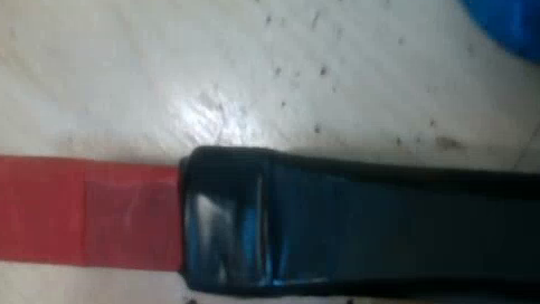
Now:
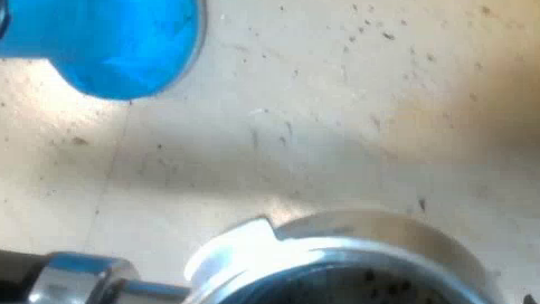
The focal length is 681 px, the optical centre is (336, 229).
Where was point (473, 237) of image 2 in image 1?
out of view
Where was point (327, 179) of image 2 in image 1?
out of view
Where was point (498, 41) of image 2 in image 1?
out of view
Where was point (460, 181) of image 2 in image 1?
out of view
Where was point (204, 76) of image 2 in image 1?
out of view
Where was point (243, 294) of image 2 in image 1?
out of view
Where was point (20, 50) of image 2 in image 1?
out of view
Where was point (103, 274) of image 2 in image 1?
moved
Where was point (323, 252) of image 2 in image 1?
out of view
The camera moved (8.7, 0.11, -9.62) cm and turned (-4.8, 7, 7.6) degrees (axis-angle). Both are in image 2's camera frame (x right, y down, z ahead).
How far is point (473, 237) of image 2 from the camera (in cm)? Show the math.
Match in image 1: out of view, so can't triangulate
Depth by eye ≈ 19.9 cm
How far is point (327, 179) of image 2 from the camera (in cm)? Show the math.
Match in image 1: out of view, so can't triangulate
Depth by eye ≈ 20.4 cm
